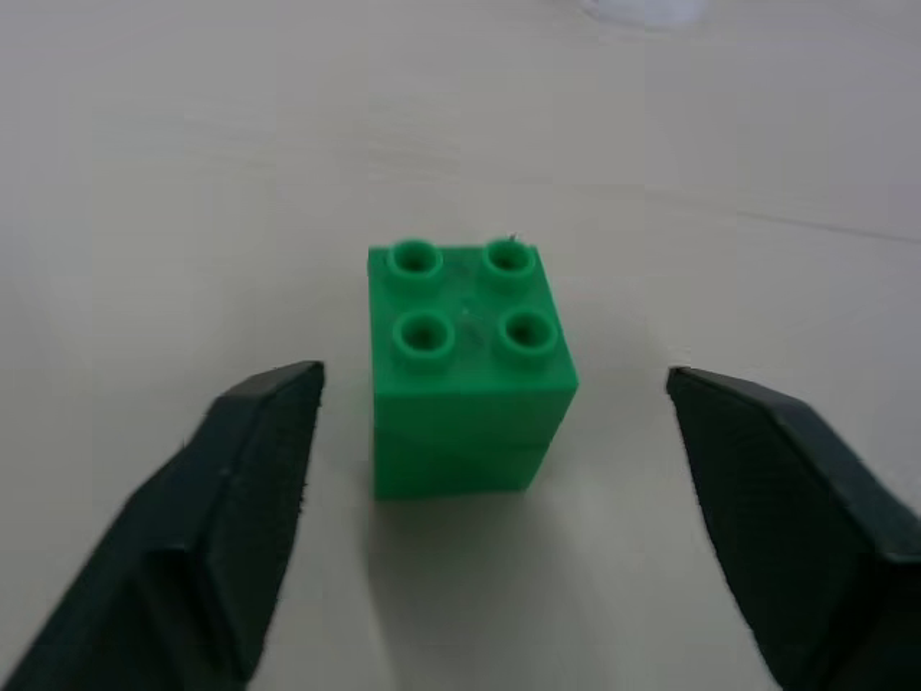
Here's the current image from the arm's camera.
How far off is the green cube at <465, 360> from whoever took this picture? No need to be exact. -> Somewhere near 9 cm.
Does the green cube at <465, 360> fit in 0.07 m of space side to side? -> Yes
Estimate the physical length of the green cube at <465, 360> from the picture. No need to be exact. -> It's 5 cm long.
